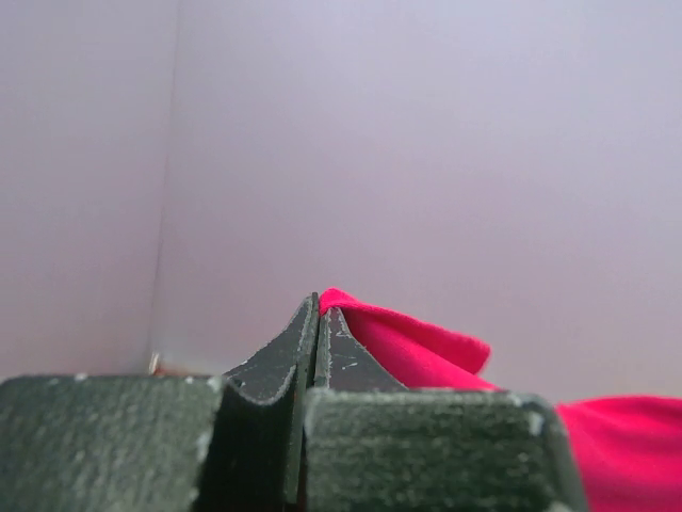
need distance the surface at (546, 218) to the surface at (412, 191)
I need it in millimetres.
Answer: 181 mm
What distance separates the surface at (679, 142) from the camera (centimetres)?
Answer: 49.8 cm
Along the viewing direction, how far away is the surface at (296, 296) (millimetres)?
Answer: 646 mm
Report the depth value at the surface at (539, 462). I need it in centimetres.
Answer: 3.0 cm
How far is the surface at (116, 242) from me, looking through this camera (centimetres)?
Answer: 51.1 cm
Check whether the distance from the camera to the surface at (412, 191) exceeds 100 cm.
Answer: no
